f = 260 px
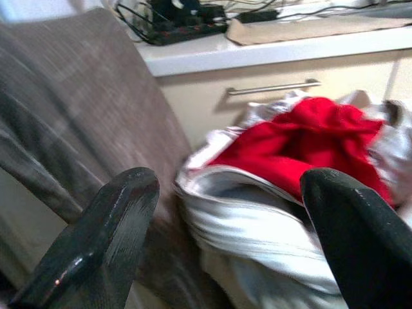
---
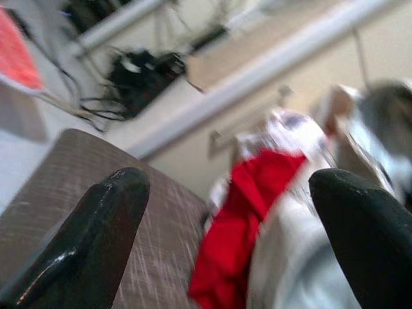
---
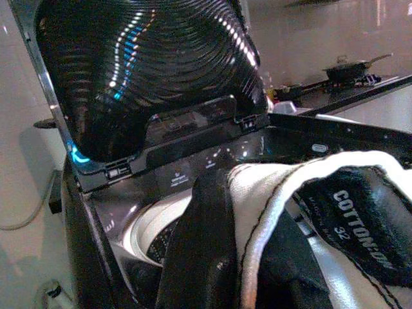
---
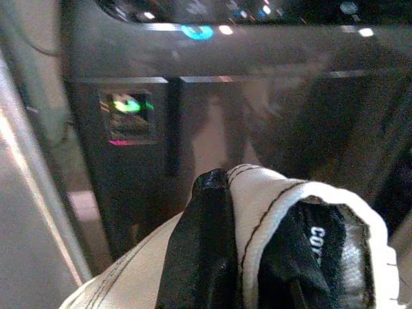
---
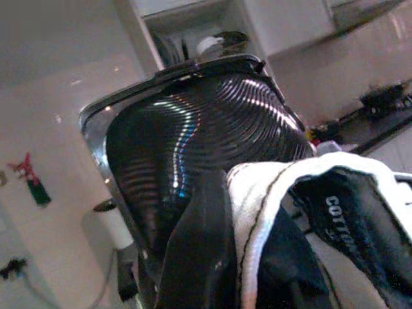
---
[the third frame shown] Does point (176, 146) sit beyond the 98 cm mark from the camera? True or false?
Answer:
False
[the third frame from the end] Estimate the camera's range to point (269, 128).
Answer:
68.0 cm
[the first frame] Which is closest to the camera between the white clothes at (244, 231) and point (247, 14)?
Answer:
The white clothes at (244, 231)
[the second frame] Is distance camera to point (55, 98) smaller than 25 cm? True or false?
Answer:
False
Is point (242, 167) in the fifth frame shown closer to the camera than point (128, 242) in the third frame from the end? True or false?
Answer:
True
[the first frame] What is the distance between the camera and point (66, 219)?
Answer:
23.9 cm
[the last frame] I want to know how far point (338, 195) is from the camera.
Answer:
7.6 cm
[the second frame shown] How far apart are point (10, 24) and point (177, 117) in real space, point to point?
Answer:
29.7 cm
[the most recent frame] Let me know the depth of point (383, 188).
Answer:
7.0 cm
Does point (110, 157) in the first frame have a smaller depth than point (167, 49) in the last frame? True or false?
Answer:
True
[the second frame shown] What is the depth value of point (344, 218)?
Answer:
7.9 cm
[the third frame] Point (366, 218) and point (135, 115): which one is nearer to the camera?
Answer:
Point (366, 218)
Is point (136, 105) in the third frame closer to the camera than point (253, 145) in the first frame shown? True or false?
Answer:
False
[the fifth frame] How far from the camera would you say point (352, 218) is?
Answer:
7.6 cm
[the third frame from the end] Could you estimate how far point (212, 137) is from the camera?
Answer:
62.3 cm
